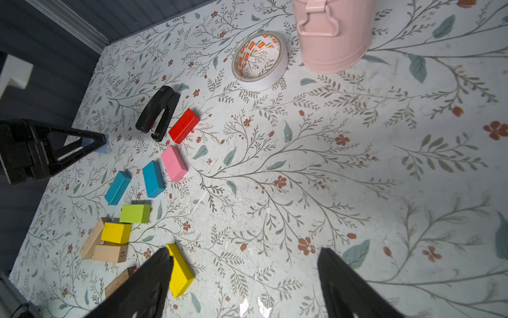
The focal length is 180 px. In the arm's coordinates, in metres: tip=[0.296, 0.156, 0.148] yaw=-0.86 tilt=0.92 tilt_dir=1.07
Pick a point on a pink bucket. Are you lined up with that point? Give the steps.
Pink bucket: pixel (334, 23)
Where the gripper would land if lowered straight down: (294, 243)
Gap right in the image ~ 0.074 m
Gap up in the image ~ 0.201 m
Image right, in the arm's axes = (cos(yaw), sin(yaw)) = (cos(-0.86), sin(-0.86)) = (0.652, -0.758)
Image up, in the arm's axes = (-sin(yaw), cos(yaw)) = (0.758, 0.652)
Move = gap right * image right + gap up * image up = 0.074 * (0.652, -0.758) + 0.201 * (0.758, 0.652) = (0.201, 0.075) m
New position = tip + move = (0.296, 0.156) + (0.201, 0.075) = (0.497, 0.231) m
Length of the move = sqrt(0.201**2 + 0.075**2) = 0.215 m
Lined up (within 0.02 m)? 0.215 >= 0.02, so no
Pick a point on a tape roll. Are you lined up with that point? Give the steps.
Tape roll: pixel (260, 61)
Where the gripper would land if lowered straight down: (294, 243)
Gap right in the image ~ -0.035 m
Gap up in the image ~ 0.273 m
Image right, in the arm's axes = (cos(yaw), sin(yaw)) = (cos(-0.86), sin(-0.86)) = (0.652, -0.758)
Image up, in the arm's axes = (-sin(yaw), cos(yaw)) = (0.758, 0.652)
Move = gap right * image right + gap up * image up = -0.035 * (0.652, -0.758) + 0.273 * (0.758, 0.652) = (0.184, 0.205) m
New position = tip + move = (0.296, 0.156) + (0.184, 0.205) = (0.480, 0.361) m
Length of the move = sqrt(0.184**2 + 0.205**2) = 0.275 m
Lined up (within 0.02 m)? 0.275 >= 0.02, so no
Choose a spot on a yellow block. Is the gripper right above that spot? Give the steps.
Yellow block: pixel (115, 232)
Where the gripper would land if lowered straight down: (294, 243)
Gap right in the image ~ -0.320 m
Gap up in the image ~ 0.007 m
Image right, in the arm's axes = (cos(yaw), sin(yaw)) = (cos(-0.86), sin(-0.86)) = (0.652, -0.758)
Image up, in the arm's axes = (-sin(yaw), cos(yaw)) = (0.758, 0.652)
Move = gap right * image right + gap up * image up = -0.320 * (0.652, -0.758) + 0.007 * (0.758, 0.652) = (-0.203, 0.247) m
New position = tip + move = (0.296, 0.156) + (-0.203, 0.247) = (0.093, 0.403) m
Length of the move = sqrt((-0.203)**2 + 0.247**2) = 0.320 m
Lined up (within 0.02 m)? 0.320 >= 0.02, so no
